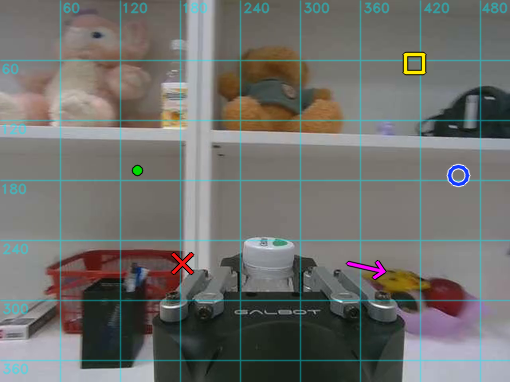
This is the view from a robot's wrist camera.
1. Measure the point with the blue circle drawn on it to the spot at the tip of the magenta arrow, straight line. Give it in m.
0.283
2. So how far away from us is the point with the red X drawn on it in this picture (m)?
0.681
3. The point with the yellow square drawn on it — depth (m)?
0.709
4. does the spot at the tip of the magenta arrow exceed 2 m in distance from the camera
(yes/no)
no
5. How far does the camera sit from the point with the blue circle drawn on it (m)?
0.709
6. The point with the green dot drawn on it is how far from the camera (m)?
0.693
